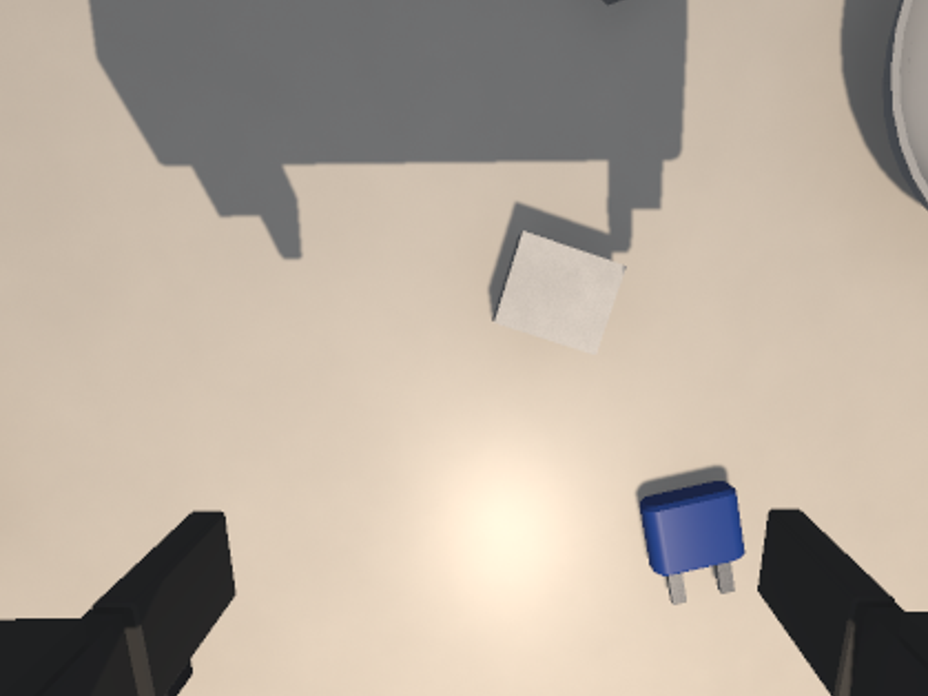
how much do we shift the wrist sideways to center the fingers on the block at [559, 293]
Right 2.3 centimetres

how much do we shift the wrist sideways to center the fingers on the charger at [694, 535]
Right 8.2 centimetres

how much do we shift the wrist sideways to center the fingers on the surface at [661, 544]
Right 6.8 centimetres

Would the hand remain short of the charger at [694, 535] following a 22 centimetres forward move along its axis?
No

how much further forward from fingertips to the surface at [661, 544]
~11.3 centimetres

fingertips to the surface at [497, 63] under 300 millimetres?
Yes

